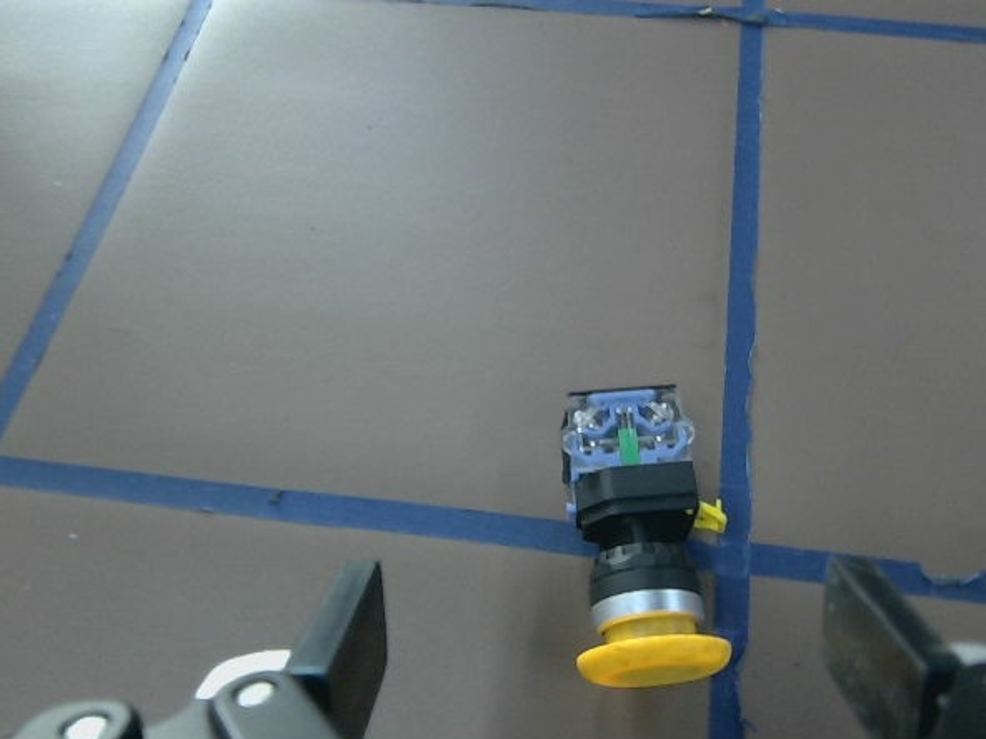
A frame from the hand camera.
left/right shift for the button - Right 1.2cm
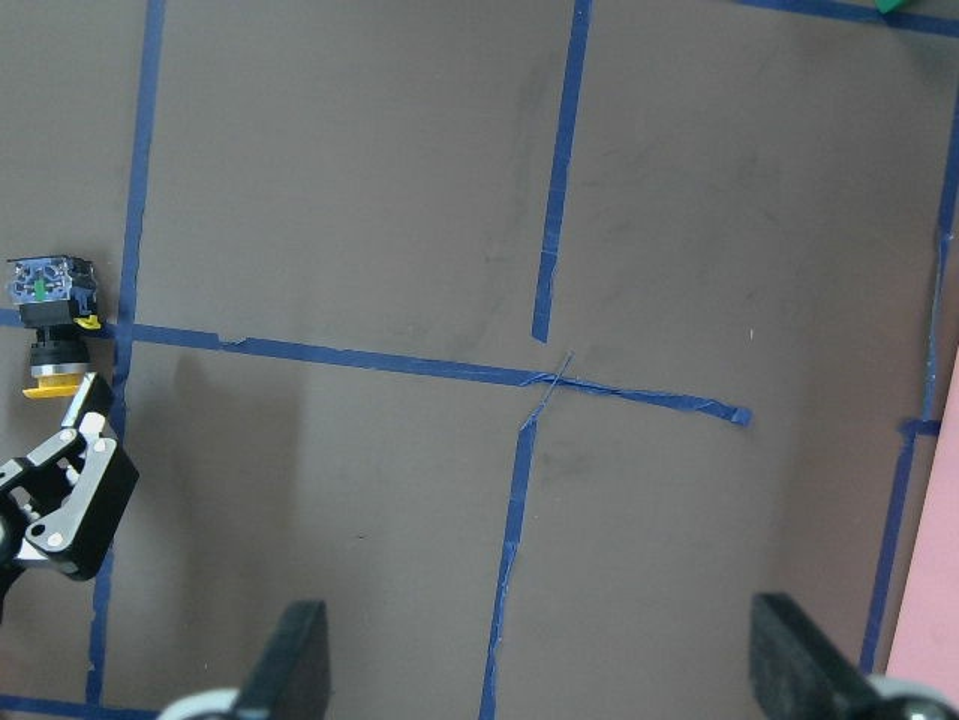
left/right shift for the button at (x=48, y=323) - Left 24.8cm
